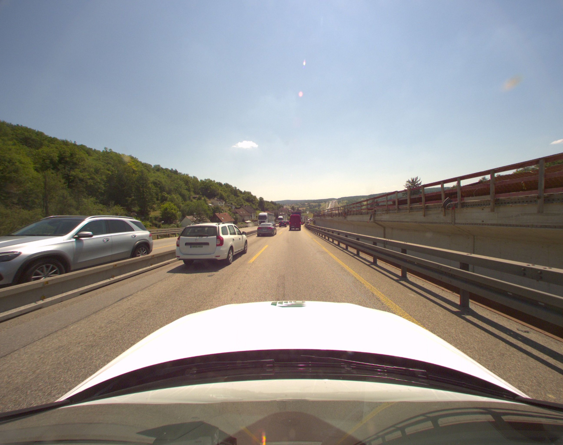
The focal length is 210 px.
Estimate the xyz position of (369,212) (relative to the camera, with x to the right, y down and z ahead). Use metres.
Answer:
(8.95, -0.94, 22.33)

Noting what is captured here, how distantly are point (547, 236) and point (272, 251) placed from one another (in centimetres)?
1075

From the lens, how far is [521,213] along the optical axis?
797 centimetres

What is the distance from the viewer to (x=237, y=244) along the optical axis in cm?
854

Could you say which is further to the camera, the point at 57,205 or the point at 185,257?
the point at 57,205

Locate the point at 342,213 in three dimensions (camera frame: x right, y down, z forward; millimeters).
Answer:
(8993, -1152, 32945)

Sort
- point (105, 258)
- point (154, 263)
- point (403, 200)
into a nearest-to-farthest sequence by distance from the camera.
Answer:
point (105, 258), point (154, 263), point (403, 200)

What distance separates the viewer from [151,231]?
8487 mm

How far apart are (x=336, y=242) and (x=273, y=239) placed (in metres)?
5.50

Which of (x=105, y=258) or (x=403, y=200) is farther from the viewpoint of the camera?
(x=403, y=200)

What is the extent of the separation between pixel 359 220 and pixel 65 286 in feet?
82.9

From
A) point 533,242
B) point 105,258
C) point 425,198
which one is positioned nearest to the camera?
point 105,258

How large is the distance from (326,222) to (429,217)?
4430 cm

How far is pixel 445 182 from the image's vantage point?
1140 centimetres

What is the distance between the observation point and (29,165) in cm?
5127

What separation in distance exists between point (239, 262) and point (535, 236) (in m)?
11.4

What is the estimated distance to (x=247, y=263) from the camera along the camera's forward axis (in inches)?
310

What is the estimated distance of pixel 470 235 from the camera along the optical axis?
11.4 meters

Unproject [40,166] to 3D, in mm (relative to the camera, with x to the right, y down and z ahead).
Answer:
(-71891, -15745, 61744)

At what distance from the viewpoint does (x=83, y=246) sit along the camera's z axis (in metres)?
5.57

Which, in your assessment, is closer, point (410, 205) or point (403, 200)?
point (410, 205)

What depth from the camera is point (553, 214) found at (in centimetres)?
701

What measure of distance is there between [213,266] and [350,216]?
82.0 ft
